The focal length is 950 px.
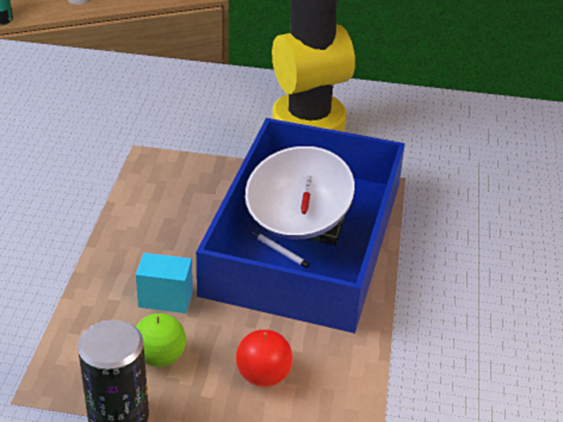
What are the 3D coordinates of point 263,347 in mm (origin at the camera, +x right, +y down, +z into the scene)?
(-20, 149, 1046)

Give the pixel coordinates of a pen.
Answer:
(283, 250)

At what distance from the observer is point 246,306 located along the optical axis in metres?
1.169

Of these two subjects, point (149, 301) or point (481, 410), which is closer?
point (481, 410)

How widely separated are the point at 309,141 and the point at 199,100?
0.252m

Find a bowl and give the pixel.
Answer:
(288,188)

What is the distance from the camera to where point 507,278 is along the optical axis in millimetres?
1232

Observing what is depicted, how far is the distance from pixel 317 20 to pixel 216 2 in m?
1.019

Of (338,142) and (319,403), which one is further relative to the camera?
(338,142)

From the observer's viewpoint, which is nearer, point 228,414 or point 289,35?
point 228,414

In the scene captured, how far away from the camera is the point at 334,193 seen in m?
1.249

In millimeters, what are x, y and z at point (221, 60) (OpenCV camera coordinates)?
(-152, -380, 2392)

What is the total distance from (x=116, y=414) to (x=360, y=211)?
0.485 m

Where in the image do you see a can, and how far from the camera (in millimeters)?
(113, 379), 946 millimeters

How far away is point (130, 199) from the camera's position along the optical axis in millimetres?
1323

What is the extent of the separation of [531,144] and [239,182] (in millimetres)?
487

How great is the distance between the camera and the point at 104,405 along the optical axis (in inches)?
38.28

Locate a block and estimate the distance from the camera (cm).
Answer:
(165, 283), 113.1 cm

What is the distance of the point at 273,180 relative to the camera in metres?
1.264

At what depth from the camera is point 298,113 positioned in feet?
4.680

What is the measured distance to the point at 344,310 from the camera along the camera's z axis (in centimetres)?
112.7
